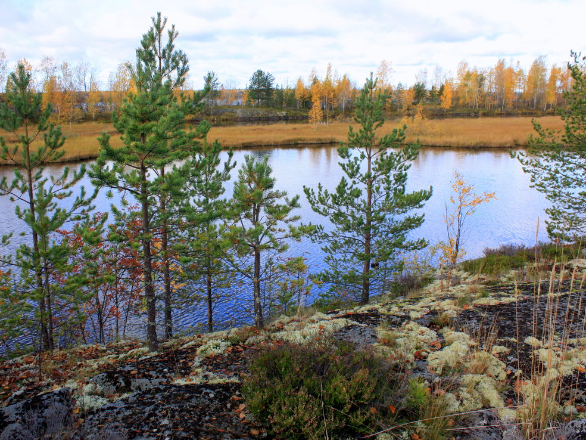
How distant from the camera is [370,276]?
42.3ft

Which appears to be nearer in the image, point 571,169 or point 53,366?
point 53,366

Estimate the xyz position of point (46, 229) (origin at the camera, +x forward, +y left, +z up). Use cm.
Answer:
(819, 519, -21)

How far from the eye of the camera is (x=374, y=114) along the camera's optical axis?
1321cm

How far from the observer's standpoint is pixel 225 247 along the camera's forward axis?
8918 mm

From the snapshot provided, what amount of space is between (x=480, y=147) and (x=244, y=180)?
49.0 metres

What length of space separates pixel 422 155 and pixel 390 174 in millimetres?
33736

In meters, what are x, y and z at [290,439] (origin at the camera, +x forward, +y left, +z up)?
(3.93, 0.03, -2.16)

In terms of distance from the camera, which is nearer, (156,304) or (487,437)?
(487,437)

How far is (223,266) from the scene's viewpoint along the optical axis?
39.9 feet

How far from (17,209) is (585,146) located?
18789 millimetres

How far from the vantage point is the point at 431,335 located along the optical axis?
628cm

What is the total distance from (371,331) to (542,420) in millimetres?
3161

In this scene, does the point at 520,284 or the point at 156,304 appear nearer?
the point at 520,284

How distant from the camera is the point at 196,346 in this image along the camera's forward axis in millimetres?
7064

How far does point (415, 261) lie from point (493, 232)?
267 inches

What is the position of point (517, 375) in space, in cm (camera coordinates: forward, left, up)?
(463, -253, -176)

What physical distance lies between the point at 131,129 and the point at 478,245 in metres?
17.0

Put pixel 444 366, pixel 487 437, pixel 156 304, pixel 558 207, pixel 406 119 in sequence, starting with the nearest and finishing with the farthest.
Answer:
pixel 487 437
pixel 444 366
pixel 156 304
pixel 558 207
pixel 406 119

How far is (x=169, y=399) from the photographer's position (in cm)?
482

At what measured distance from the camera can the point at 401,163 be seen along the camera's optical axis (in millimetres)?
13824

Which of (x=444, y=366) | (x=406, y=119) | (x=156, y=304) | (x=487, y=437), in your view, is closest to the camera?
(x=487, y=437)

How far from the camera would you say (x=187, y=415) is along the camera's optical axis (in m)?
4.43
